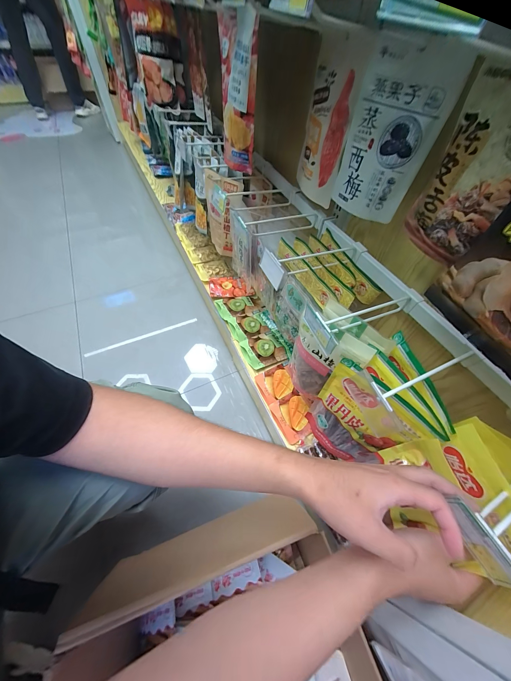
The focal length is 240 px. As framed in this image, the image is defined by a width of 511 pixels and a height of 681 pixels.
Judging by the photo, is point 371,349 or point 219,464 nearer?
point 219,464

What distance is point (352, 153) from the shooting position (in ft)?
1.323

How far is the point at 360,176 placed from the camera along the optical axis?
1.324ft

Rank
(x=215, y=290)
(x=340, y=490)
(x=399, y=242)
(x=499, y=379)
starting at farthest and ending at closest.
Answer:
1. (x=215, y=290)
2. (x=399, y=242)
3. (x=499, y=379)
4. (x=340, y=490)

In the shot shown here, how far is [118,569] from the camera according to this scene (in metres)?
0.424

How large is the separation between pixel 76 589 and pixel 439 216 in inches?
38.99

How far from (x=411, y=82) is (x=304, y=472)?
1.676 ft

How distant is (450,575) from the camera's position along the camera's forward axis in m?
0.255

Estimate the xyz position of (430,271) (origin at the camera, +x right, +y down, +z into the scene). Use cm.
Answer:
(32.3, -12.7, 44.1)

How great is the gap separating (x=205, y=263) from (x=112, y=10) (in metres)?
1.369

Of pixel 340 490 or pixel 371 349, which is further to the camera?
pixel 371 349

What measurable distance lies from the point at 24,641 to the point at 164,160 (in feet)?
6.283

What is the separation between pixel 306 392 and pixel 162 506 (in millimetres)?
480

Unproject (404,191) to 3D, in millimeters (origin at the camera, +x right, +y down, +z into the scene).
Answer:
(242, -243, 388)

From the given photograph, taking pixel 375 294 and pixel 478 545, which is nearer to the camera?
pixel 478 545

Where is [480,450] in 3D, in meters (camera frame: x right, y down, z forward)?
(0.289, 0.141, 0.306)

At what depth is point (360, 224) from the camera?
526 mm

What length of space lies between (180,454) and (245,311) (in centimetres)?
62.9

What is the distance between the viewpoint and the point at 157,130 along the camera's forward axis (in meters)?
1.192

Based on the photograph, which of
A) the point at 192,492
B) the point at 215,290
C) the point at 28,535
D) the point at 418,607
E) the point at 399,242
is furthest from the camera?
the point at 215,290

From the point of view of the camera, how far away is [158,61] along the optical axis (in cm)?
82.5

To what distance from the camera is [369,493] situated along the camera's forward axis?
221 millimetres

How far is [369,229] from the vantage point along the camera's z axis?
51.7 centimetres
